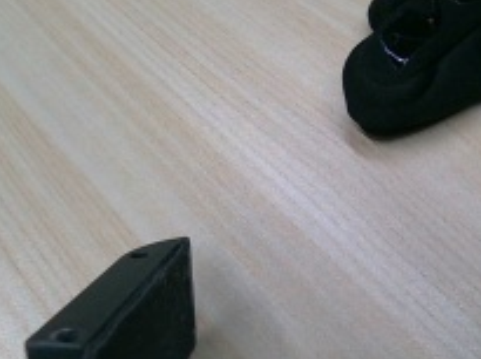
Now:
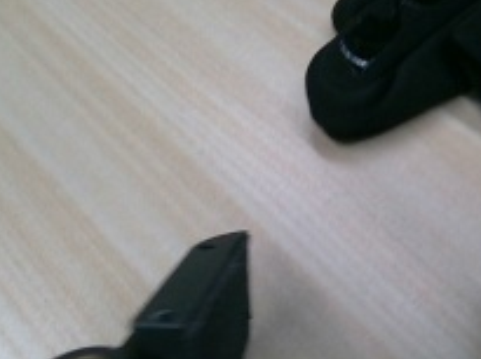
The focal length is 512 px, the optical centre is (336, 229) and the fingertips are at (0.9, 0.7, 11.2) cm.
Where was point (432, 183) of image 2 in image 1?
[473, 182]
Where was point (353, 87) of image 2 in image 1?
[392, 82]
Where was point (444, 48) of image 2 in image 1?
out of view
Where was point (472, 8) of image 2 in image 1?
out of view
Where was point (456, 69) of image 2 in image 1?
out of view
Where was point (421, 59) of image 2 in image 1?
[462, 55]
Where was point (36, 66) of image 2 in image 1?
[68, 62]
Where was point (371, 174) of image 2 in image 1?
[410, 173]
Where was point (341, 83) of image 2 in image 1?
[380, 78]
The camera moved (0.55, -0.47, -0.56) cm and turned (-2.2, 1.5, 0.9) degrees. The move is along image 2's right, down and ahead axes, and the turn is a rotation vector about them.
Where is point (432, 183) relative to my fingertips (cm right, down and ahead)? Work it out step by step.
In image 1: (473, 182)
Lens distortion: small
Without the rotation = (473, 182) rotated by (2.2, -1.5, -0.9) degrees = (458, 160)
Parallax in x = 458 - 432 = 26 px
Pixels from centre = 458 - 336 = 122 px
Depth = (focal length · move right - pixels from centre · move ahead) / parallax = (512 · 0.55 - 122 · (-0.56)) / 26 = (281.6 - (-68.32)) / 26 = 349.92 / 26 = 13.5 cm
Right of the camera = (x - centre x) · depth / focal length = (432 - 336) · 13.5 / 512 = 2.5 cm
Down from the camera = (y - centre y) · depth / focal length = (183 - 229) · 13.5 / 512 = -1.2 cm
Offset = (right, down, depth) - fingertips = (2.5, -1.2, 13.5) - (0.9, 0.7, 11.2) = (1.6, -1.9, 2.3) cm
Would closing now pinch that exact spot? no
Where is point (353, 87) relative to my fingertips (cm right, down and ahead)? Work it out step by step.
In image 1: (392, 82)
Lens distortion: small
Without the rotation = (392, 82) rotated by (2.2, -1.5, -0.9) degrees = (377, 60)
Parallax in y = 60 - 87 = -27 px
Pixels from centre = 60 - 229 = -169 px
Depth = (focal length · move down - pixels from centre · move ahead) / parallax = (512 · (-0.47) - (-169) · (-0.56)) / (-27) = (-240.64 - 94.64) / (-27) = -335.28 / (-27) = 12.4 cm
Right of the camera = (x - centre x) · depth / focal length = (353 - 336) · 12.4 / 512 = 0.4 cm
Down from the camera = (y - centre y) · depth / focal length = (87 - 229) · 12.4 / 512 = -3.4 cm
Offset = (right, down, depth) - fingertips = (0.4, -3.4, 12.4) - (0.9, 0.7, 11.2) = (-0.5, -4.1, 1.2) cm
Would closing now pinch that exact spot? no
